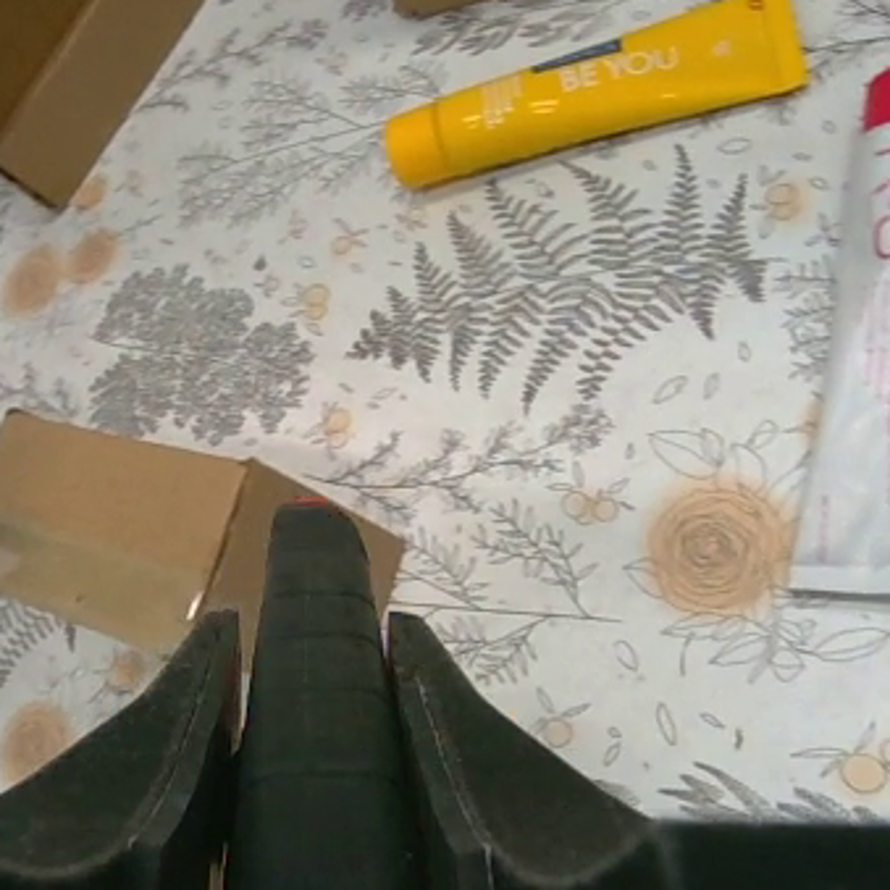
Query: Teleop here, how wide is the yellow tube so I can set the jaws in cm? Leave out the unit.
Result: 3.2
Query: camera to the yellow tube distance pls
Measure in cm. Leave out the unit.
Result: 35.6
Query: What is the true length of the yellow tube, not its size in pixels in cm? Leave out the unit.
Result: 14.8
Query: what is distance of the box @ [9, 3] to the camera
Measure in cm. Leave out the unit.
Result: 54.6
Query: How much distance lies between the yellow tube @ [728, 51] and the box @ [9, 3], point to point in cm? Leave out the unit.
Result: 37.9
